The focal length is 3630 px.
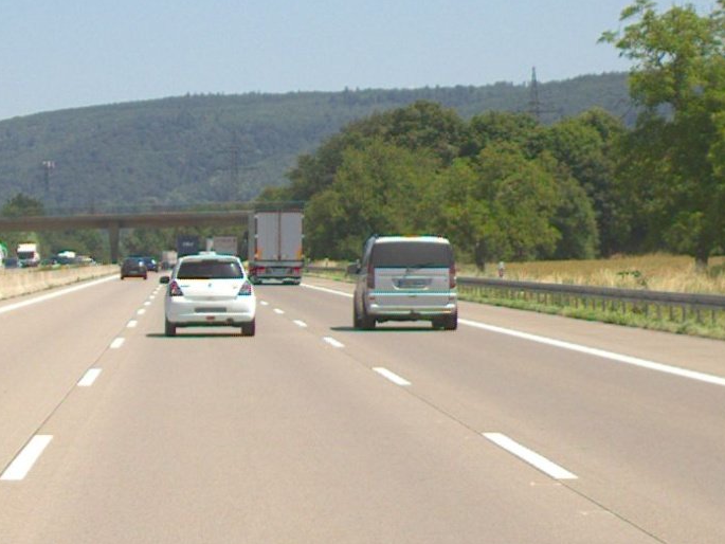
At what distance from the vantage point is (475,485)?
23.6 metres

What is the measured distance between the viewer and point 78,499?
2225 centimetres

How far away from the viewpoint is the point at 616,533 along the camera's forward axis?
19614mm

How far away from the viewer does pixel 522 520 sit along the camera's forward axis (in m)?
20.6

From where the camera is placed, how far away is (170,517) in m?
20.9

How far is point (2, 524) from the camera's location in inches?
793

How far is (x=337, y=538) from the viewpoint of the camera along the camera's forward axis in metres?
19.4

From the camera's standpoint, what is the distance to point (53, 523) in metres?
20.2
